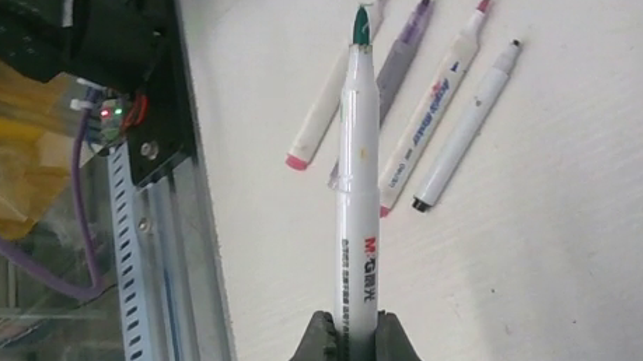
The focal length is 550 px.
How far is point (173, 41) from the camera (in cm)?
40.0
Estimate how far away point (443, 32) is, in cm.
26.3
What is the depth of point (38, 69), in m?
0.355
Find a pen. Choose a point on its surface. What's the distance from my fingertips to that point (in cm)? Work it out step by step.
Where the fingertips would meet: pixel (359, 324), depth ≈ 14.9 cm
Pen: pixel (495, 80), depth ≈ 23.6 cm
Ahead = object depth − fingertip depth = 23.6 − 14.9 = 8.7 cm
Right of the fingertips ≈ 5.8 cm
Down from the fingertips ≈ -9.6 cm
Straight-line distance = √(ahead² + right² + down²) = √(8.7² + 5.8² + (-9.6)²) = 14.2 cm
